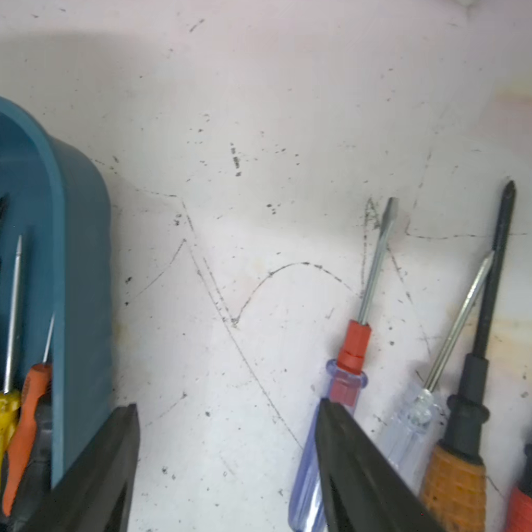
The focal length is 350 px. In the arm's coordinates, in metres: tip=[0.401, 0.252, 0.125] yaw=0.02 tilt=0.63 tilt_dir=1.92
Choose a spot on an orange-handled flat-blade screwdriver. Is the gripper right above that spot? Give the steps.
Orange-handled flat-blade screwdriver: at (38, 377)
Going straight down, the gripper lands at: (267, 349)
Error right in the image: about -0.127 m
Error up in the image: about -0.016 m
Image right, in the arm's axes = (cos(yaw), sin(yaw)) = (cos(0.02), sin(0.02)) = (1.000, 0.020)
Image up, in the arm's axes = (-sin(yaw), cos(yaw)) = (-0.020, 1.000)
Move = error right * image right + error up * image up = -0.127 * (1.000, 0.020) + (-0.016) * (-0.020, 1.000) = (-0.127, -0.019) m
New position = tip + move = (0.401, 0.252) + (-0.127, -0.019) = (0.274, 0.233) m
Distance to move = sqrt((-0.127)^2 + (-0.019)^2) = 0.128 m
Lined up (within 0.02 m)? 0.128 >= 0.02, so no
